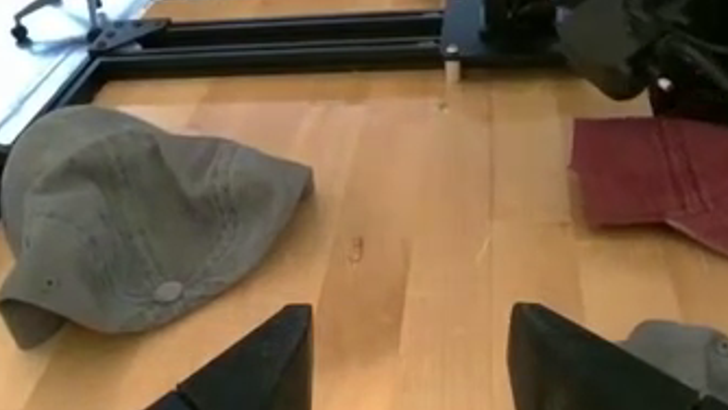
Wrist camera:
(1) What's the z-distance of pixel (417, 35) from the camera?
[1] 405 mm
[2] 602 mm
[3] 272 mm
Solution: 2
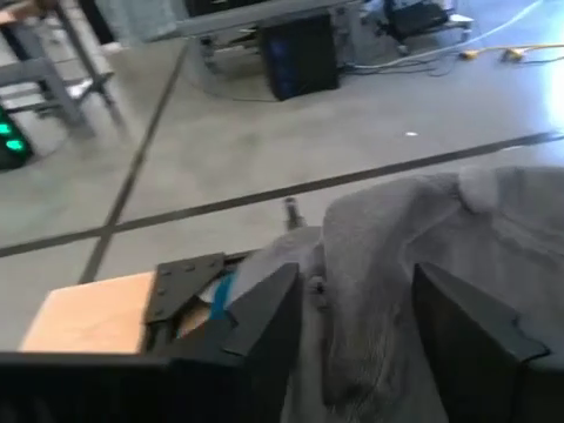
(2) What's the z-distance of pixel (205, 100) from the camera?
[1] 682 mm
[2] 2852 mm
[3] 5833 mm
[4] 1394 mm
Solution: 2
